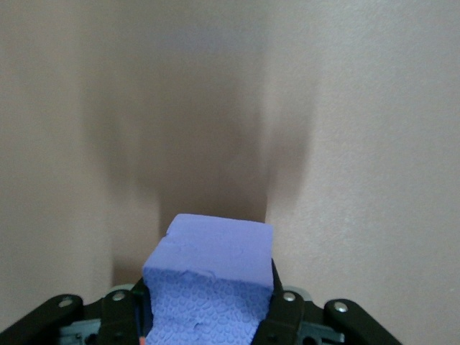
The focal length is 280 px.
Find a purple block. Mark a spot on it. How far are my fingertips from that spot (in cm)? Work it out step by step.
Where the fingertips would meet: at (214, 280), depth ≈ 16.4 cm
Purple block: at (208, 274), depth ≈ 11.7 cm
Forward = object depth − fingertip depth = 11.7 − 16.4 = -4.7 cm
Right of the fingertips ≈ 0.0 cm
Down from the fingertips ≈ -2.1 cm
Total distance = √(forward² + right² + down²) = √((-4.7)² + 0.0² + (-2.1)²) = 5.1 cm
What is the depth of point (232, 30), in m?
0.159
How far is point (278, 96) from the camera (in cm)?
16.5
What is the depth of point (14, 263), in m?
0.223
